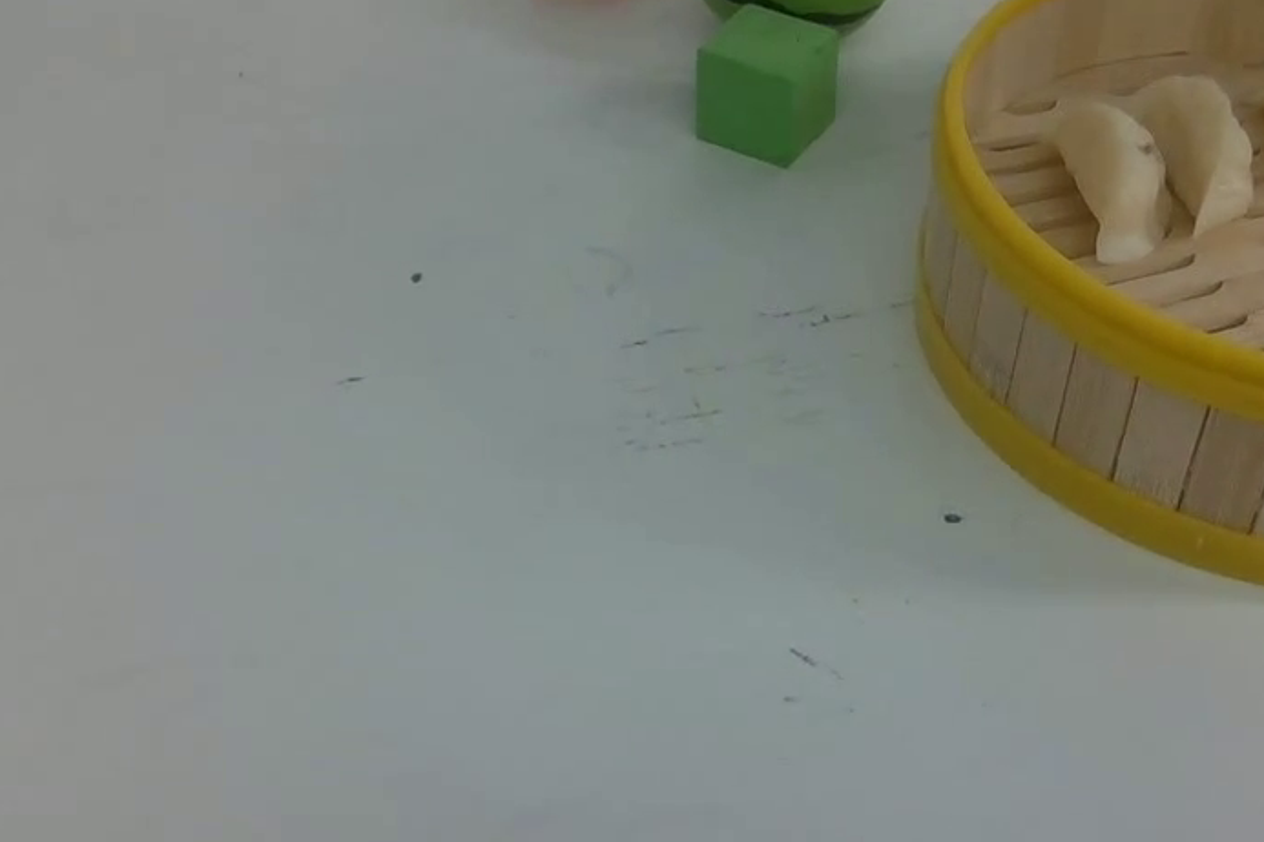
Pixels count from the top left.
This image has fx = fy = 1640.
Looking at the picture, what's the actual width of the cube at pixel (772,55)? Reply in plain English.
Around 4.8 cm across.
